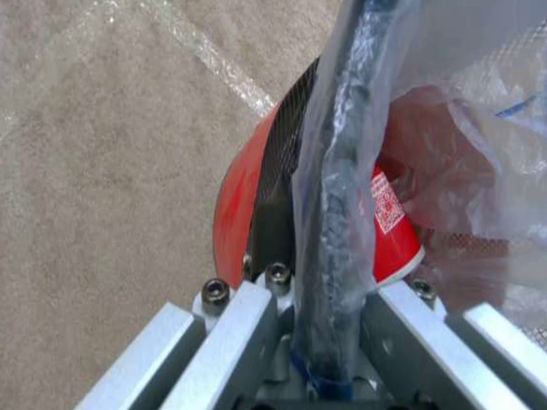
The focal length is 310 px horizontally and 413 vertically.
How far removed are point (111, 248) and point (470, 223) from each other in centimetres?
38.7

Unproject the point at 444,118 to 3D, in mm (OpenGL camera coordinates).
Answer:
(107, 41, -198)

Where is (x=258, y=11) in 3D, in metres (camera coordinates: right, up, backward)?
(-0.031, 0.286, -0.612)

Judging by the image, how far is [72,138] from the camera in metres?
0.414

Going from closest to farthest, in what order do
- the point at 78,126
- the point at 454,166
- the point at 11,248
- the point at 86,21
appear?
1. the point at 454,166
2. the point at 11,248
3. the point at 78,126
4. the point at 86,21

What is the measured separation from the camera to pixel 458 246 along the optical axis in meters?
0.218

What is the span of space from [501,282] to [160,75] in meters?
0.474

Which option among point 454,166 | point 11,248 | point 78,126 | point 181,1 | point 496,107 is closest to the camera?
point 496,107

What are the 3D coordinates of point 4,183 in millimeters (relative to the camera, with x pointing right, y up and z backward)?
(-328, 20, -370)

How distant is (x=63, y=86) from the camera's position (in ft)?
1.406

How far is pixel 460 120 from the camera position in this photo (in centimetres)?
19.3

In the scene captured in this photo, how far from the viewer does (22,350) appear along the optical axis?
336mm

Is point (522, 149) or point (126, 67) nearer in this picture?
point (522, 149)

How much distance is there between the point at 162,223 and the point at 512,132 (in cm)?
38.5

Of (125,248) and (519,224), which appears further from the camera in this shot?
(125,248)

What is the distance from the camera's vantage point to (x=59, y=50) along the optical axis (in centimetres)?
44.0

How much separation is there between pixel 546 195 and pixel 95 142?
0.472m

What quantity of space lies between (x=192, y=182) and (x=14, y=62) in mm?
266

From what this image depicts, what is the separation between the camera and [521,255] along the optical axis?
193 mm

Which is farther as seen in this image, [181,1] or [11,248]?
[181,1]

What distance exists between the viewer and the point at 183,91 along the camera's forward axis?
0.500 meters

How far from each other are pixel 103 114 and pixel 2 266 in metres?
0.187

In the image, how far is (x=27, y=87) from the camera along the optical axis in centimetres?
41.0
